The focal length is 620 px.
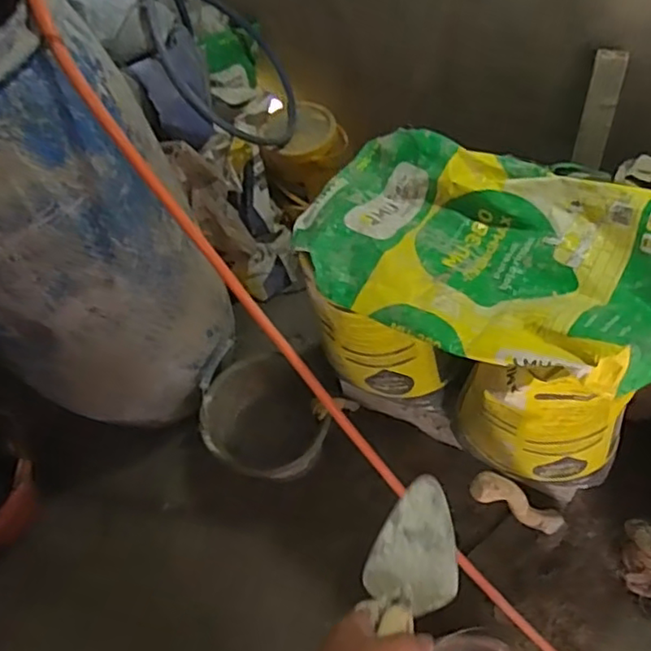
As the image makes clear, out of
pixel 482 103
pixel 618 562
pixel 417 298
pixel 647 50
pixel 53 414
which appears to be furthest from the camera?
pixel 53 414

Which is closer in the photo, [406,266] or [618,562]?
[406,266]

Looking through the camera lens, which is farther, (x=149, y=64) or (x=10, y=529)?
(x=10, y=529)

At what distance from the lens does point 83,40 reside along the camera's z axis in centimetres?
103.9

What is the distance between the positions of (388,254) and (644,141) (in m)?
0.63

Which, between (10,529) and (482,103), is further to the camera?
(10,529)

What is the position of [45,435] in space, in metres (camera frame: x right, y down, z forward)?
(-0.725, 0.298, 1.734)

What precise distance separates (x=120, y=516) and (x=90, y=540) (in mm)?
89

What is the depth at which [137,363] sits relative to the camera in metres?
1.32

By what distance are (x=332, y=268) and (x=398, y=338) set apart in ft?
0.68

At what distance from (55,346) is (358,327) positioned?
1.828ft

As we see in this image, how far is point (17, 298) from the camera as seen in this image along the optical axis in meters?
1.10

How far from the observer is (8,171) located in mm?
956

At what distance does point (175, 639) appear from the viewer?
1.44m

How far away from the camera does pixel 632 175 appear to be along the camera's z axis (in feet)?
3.47

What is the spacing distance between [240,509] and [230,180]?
77.8 centimetres

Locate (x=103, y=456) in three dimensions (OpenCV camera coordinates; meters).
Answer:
(-0.554, 0.341, 1.652)

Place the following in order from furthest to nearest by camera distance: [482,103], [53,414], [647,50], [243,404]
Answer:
[53,414]
[243,404]
[482,103]
[647,50]

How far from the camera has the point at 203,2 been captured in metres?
1.68

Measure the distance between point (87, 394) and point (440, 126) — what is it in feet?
3.14

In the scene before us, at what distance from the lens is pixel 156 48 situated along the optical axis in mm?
1374

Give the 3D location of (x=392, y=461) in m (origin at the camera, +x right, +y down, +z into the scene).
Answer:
(0.168, 0.334, 1.485)

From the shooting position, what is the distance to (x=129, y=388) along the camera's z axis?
1374mm
